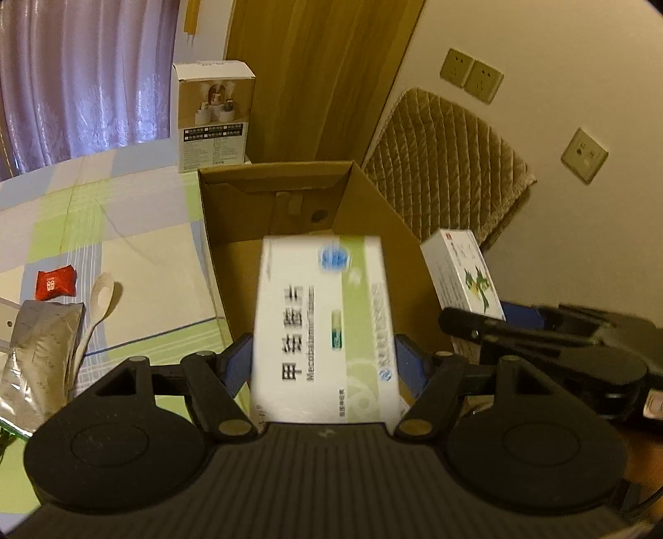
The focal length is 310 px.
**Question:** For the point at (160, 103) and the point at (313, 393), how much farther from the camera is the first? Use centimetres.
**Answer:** roughly 103.6 centimeters

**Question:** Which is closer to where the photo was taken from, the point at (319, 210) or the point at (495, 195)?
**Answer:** the point at (319, 210)

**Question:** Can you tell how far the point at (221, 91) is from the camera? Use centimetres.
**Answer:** roughly 43.2 centimeters

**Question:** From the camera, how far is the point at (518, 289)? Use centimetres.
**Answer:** roughly 66.6 centimeters

